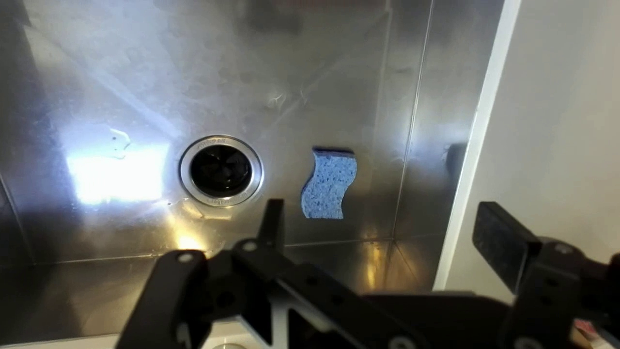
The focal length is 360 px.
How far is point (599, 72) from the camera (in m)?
0.346
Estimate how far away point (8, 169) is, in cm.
46.9
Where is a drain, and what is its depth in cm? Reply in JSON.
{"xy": [221, 169], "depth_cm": 52.0}
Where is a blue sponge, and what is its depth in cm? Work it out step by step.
Location: (330, 186)
Opposite edges: (320, 219), (337, 148)
Size in the image = √((337 - 320)² + (219 - 148)²) = 73 px
Real size ≈ 11.6 cm
Depth = focal length × real size / size in the image = 360 × 11.6 / 73 = 57.2 cm
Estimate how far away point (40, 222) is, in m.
0.507
